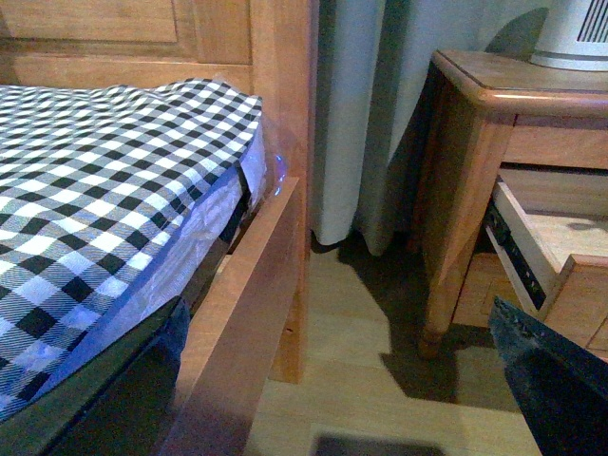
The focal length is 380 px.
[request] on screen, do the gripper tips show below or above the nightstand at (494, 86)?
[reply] below
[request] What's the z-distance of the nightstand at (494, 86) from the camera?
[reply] 43.9 cm
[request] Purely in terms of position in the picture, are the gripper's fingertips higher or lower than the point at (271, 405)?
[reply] higher
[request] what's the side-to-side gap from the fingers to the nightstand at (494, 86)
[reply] 21.4 cm to the right
